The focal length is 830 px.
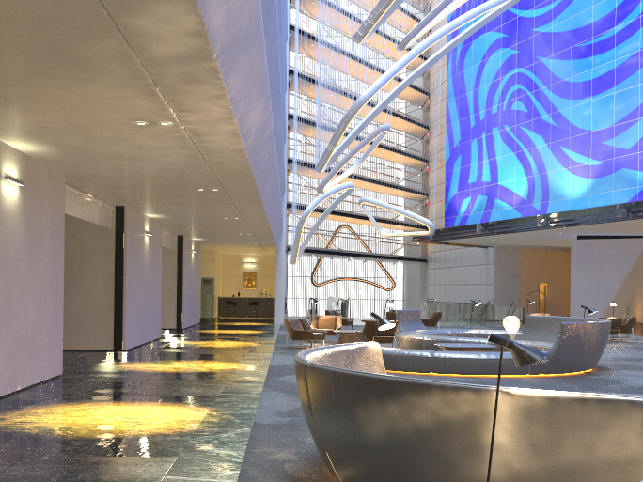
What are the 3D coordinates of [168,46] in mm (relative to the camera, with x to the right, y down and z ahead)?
(-1226, -1557, 6754)

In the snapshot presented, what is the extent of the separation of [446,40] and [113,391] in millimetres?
53739

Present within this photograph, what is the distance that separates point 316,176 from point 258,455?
47.1m

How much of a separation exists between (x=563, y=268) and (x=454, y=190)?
14.0 metres

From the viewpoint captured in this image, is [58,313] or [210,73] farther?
[58,313]

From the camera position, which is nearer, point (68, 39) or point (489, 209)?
point (68, 39)

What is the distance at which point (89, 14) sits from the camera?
19.6 feet

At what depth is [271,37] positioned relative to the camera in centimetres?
1648

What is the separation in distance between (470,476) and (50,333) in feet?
33.1

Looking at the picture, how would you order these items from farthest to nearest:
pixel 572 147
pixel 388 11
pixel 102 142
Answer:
pixel 572 147, pixel 388 11, pixel 102 142

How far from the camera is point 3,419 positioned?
9283 mm

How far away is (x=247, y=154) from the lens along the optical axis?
40.0ft

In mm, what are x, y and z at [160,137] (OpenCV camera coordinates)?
(-2081, -1330, 10799)

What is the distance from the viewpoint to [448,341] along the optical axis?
1963cm

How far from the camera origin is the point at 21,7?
5.86 m

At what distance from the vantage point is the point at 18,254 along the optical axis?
1179cm

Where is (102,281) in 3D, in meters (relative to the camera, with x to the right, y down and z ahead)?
(-5.16, 0.96, 19.54)

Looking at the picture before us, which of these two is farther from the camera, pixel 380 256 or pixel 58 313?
pixel 380 256

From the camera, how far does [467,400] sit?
4694 mm

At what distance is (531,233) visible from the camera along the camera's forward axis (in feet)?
126

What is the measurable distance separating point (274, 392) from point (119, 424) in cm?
339

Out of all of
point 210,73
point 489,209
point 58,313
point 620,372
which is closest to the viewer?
point 210,73

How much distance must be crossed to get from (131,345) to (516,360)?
1681 cm
